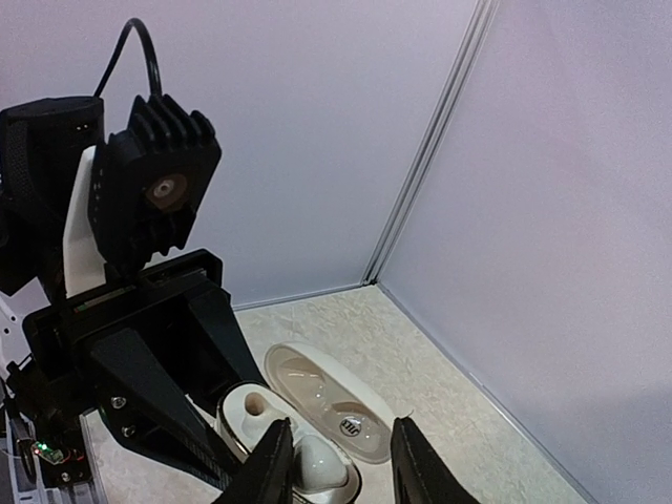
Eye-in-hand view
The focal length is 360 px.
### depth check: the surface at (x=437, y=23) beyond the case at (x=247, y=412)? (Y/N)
Y

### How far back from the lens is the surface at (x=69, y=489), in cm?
28.6 cm

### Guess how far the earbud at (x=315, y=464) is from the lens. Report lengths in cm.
8.7 cm

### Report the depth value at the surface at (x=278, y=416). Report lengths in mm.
102 mm

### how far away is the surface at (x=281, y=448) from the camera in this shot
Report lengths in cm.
7.7 cm

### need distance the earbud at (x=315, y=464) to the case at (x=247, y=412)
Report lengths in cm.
2.8 cm

